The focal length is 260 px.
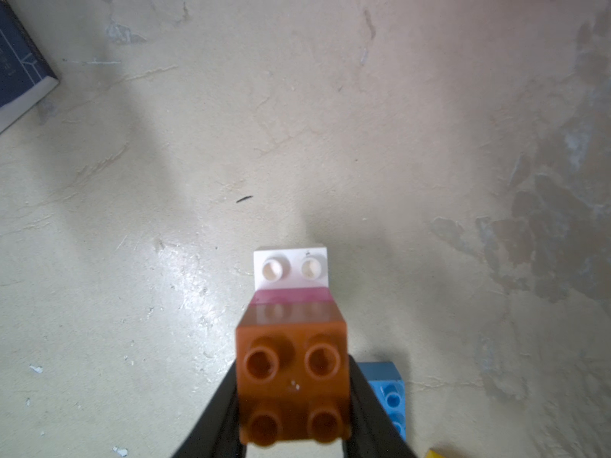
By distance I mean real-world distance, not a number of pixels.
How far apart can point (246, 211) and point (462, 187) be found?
140mm

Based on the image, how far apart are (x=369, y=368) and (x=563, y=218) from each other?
0.15m

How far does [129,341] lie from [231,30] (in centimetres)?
20.8

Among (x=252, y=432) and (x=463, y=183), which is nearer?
(x=252, y=432)

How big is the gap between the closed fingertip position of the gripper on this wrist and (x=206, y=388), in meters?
0.12

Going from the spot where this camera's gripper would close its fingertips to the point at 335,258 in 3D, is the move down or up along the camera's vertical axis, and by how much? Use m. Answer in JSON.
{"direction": "up", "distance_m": 0.032}

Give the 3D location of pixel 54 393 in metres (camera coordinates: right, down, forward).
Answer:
(-0.179, 0.109, 0.177)

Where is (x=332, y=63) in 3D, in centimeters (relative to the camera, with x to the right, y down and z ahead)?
(1.7, -9.9, 16.6)

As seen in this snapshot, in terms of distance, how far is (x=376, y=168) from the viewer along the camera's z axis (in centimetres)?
16.9

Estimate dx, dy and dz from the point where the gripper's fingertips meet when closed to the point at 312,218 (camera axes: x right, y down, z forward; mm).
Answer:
(8, -57, 75)

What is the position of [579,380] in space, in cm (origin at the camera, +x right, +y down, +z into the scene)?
(17.3, 9.0, 17.1)

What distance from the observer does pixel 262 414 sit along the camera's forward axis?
72mm

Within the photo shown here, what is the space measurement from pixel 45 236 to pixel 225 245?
0.417ft

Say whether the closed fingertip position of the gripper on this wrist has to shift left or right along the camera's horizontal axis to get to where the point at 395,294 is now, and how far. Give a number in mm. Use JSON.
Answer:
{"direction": "right", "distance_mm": 62}

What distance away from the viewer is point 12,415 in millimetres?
177

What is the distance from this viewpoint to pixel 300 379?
0.08m

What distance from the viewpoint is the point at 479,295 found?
17.1cm

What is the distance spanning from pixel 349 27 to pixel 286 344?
0.18m

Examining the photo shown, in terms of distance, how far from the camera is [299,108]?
0.17 metres

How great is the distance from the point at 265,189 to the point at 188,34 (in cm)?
10.8

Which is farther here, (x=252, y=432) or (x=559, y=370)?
(x=559, y=370)

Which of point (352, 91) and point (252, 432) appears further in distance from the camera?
point (352, 91)

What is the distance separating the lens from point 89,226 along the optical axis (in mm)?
171

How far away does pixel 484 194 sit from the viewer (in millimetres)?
169

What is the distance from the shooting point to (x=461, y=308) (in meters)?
0.17
